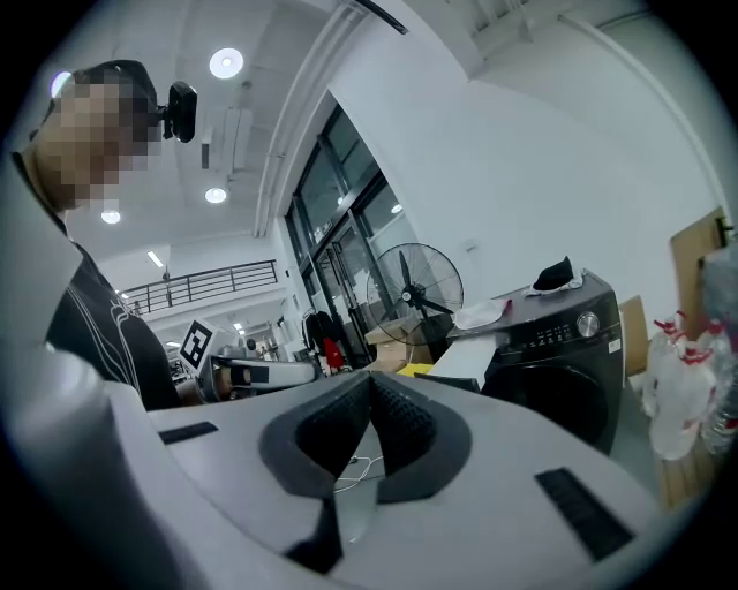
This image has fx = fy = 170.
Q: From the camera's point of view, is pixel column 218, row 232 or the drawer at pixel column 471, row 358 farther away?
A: pixel column 218, row 232
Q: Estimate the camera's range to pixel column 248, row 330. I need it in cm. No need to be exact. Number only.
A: 498
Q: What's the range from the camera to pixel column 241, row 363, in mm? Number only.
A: 175
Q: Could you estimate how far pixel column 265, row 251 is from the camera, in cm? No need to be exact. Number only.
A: 569
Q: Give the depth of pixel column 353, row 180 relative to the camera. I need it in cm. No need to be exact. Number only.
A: 266
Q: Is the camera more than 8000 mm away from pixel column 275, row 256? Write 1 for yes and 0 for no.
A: 0
